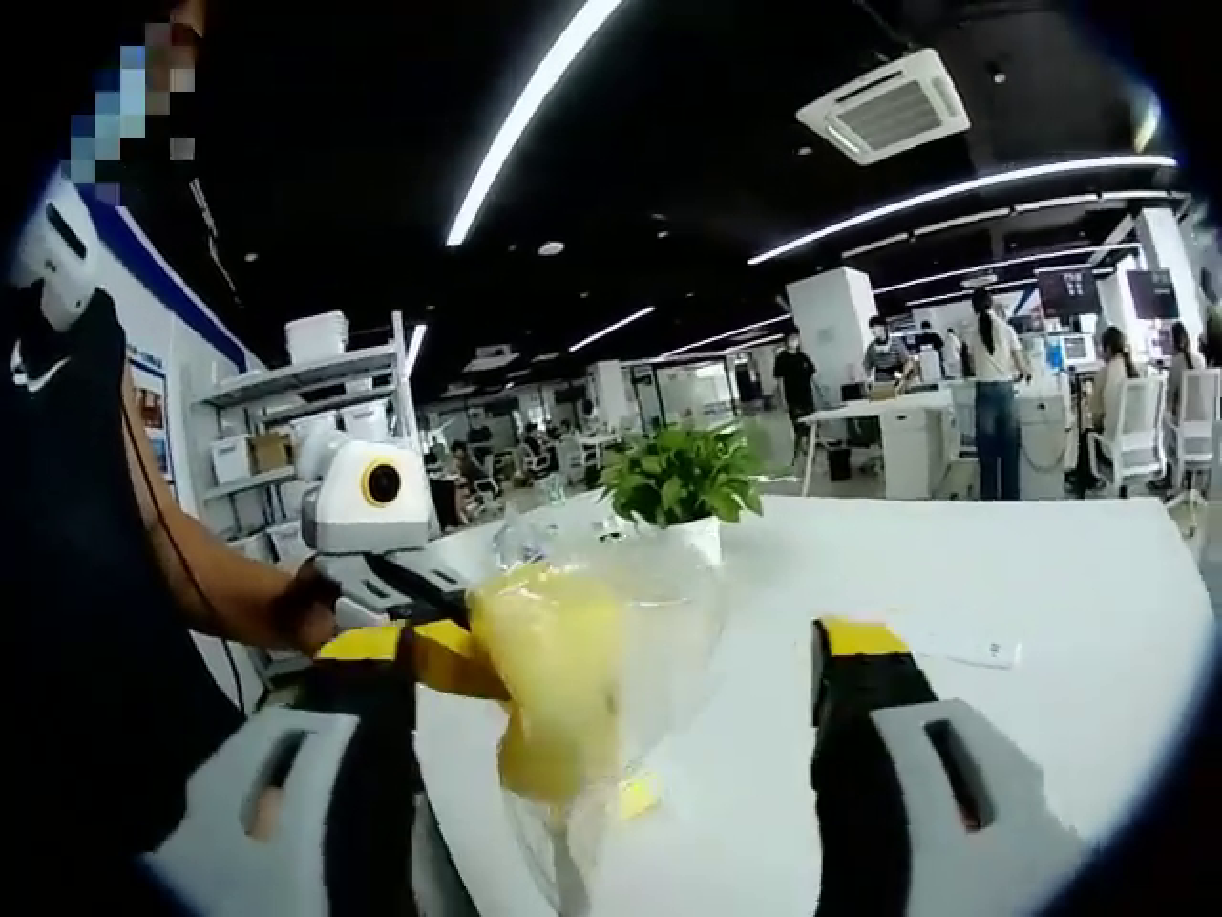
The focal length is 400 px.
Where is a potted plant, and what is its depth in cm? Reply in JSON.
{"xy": [680, 478], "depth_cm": 80.4}
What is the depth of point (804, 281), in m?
4.535
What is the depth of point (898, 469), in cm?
250.1
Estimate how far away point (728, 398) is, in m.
5.626
